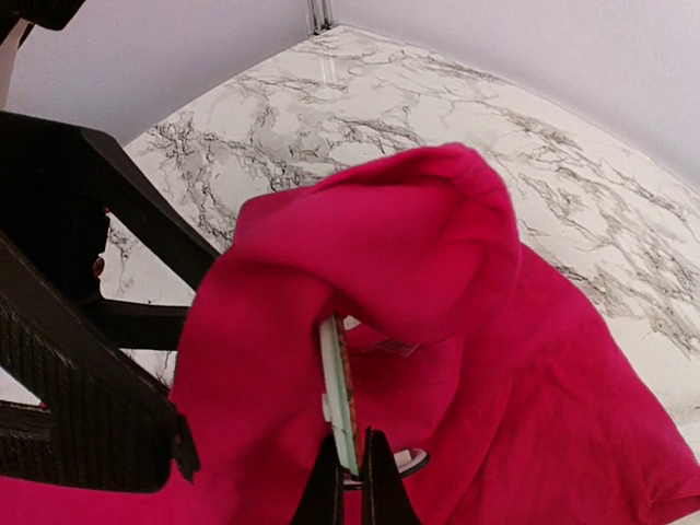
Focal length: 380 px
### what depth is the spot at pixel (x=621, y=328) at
23.2 centimeters.

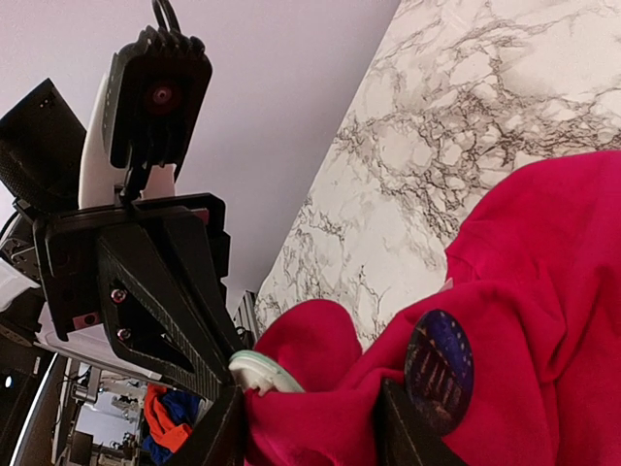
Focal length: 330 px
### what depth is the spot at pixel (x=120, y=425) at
292.4 centimeters.

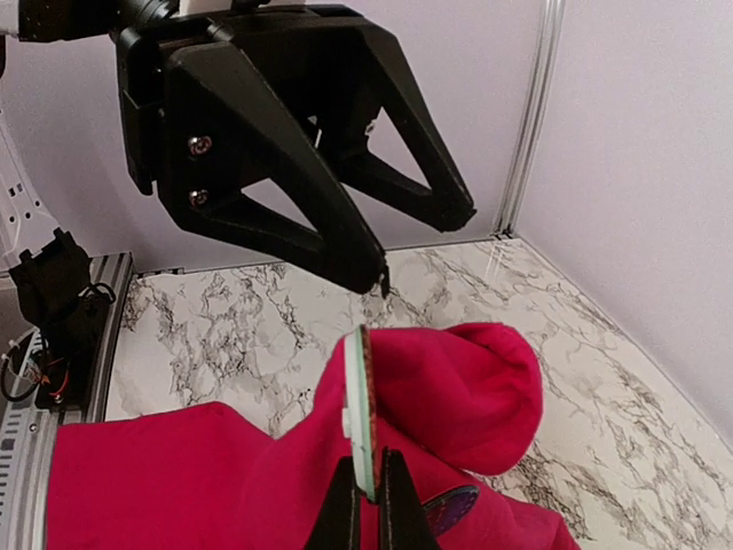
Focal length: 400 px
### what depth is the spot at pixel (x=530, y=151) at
71.5 centimeters.

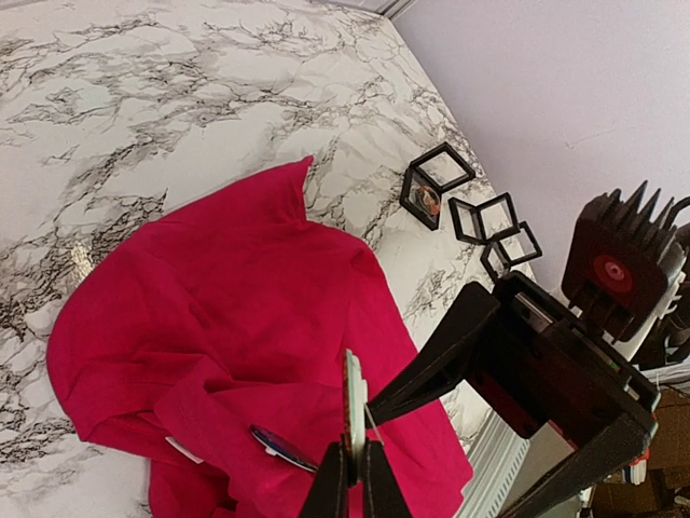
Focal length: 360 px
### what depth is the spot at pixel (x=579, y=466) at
10.5 centimeters.

